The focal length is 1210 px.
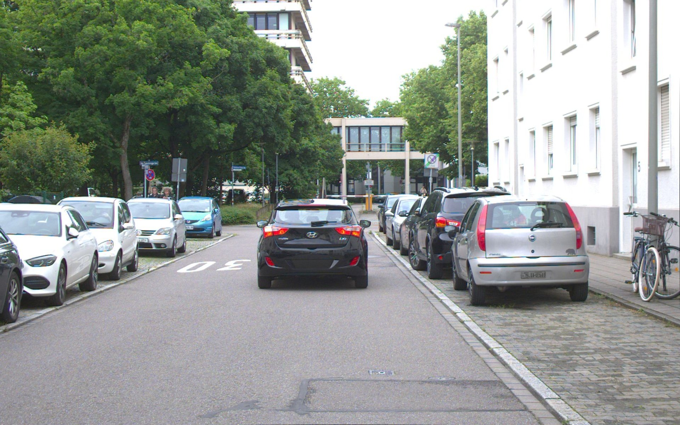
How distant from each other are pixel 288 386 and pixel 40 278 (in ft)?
27.4

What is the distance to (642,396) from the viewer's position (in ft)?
30.0

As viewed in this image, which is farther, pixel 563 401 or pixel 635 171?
pixel 635 171

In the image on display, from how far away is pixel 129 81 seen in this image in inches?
2506

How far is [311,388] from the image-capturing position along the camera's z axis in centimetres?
978

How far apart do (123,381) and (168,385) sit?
0.67 meters

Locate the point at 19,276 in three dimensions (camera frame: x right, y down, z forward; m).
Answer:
(-3.94, 0.83, 14.99)

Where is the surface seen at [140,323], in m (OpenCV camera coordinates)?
(-2.47, 1.43, 15.19)

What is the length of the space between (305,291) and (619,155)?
30.2ft

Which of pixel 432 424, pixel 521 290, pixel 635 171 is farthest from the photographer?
pixel 635 171

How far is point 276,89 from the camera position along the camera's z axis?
67.6 metres

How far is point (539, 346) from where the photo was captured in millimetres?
12291

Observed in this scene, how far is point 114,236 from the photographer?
23657 mm

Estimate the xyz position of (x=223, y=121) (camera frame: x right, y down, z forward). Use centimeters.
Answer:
(-615, -463, 6540)

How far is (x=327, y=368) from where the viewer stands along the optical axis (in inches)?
424

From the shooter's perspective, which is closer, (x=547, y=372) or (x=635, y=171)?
(x=547, y=372)

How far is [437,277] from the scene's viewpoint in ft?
74.4

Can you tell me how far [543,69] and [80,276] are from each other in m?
21.9

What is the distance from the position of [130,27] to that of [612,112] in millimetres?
38860

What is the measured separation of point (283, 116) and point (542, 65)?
33.5 m

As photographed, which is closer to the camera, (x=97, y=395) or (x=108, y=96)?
(x=97, y=395)

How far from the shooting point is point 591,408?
8.76 metres

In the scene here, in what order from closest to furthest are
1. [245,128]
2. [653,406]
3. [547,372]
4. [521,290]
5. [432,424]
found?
[432,424]
[653,406]
[547,372]
[521,290]
[245,128]
